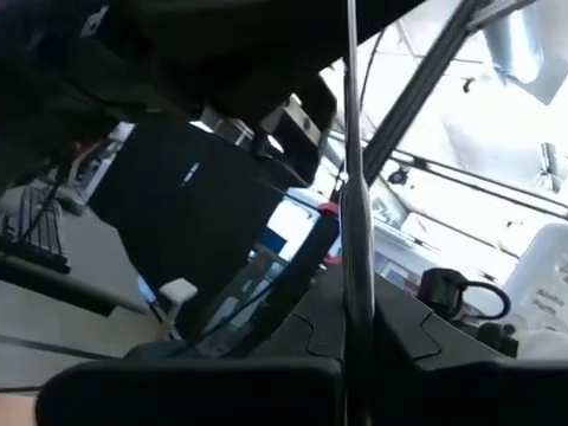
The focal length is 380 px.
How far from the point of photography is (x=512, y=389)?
3.3 cm

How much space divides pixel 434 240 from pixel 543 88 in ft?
6.089

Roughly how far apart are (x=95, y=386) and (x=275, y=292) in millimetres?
498

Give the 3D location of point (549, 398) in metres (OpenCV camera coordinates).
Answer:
(0.025, 0.017, 0.033)

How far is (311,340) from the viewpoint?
0.063 meters

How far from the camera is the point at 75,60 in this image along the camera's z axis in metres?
0.163

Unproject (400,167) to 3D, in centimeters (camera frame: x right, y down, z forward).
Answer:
(125.4, -48.9, 403.9)

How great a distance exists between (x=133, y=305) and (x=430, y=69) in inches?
30.24

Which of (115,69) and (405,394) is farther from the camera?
(115,69)

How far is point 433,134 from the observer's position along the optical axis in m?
3.792

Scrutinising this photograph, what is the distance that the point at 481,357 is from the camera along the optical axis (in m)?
0.054

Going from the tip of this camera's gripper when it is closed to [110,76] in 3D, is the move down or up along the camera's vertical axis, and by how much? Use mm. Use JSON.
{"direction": "up", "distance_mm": 76}

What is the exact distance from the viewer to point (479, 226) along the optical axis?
3.783m

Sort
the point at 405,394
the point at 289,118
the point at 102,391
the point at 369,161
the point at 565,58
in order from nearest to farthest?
the point at 102,391
the point at 405,394
the point at 289,118
the point at 369,161
the point at 565,58

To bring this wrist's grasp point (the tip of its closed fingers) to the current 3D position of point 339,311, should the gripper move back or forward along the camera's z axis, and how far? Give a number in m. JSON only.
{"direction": "back", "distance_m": 0.034}

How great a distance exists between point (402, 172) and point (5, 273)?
12.517ft

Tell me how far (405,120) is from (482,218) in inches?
148.78

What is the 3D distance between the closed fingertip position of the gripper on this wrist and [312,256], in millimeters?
416

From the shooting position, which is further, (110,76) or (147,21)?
(110,76)

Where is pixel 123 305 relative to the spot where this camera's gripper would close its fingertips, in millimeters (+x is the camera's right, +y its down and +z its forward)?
(-370, 185, 758)

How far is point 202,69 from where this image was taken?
0.510 feet

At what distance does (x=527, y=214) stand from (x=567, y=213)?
0.387 m

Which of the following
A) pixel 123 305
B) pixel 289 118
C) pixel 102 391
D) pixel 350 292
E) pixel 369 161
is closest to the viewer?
pixel 102 391

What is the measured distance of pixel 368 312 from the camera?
7.6cm

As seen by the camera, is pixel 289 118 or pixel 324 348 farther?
pixel 289 118

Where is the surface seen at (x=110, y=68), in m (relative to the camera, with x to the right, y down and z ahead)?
(-0.068, -0.057, 0.157)

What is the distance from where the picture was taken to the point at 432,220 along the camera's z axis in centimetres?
395.8
